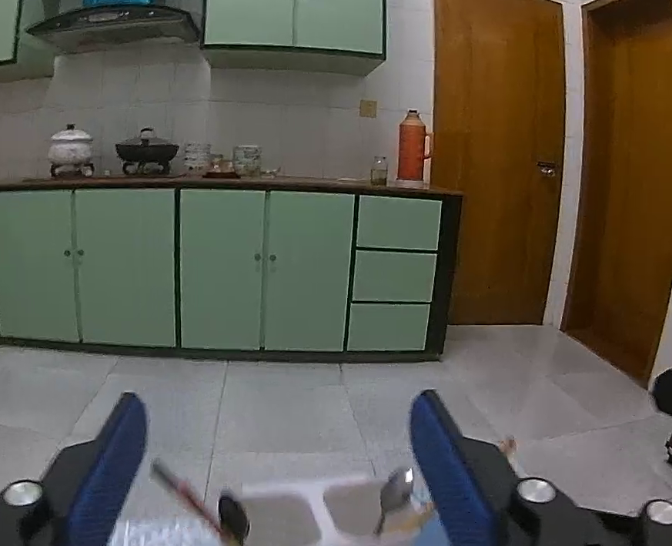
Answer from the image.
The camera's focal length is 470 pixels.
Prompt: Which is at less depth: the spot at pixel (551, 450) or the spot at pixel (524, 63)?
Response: the spot at pixel (551, 450)

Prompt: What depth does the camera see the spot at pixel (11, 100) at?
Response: 6.7ft

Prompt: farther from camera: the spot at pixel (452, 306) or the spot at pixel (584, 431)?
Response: the spot at pixel (452, 306)

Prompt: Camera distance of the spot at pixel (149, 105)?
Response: 7.2ft

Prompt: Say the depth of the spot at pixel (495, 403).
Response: 5.9ft

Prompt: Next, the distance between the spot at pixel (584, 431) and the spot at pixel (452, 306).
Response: 4.1ft

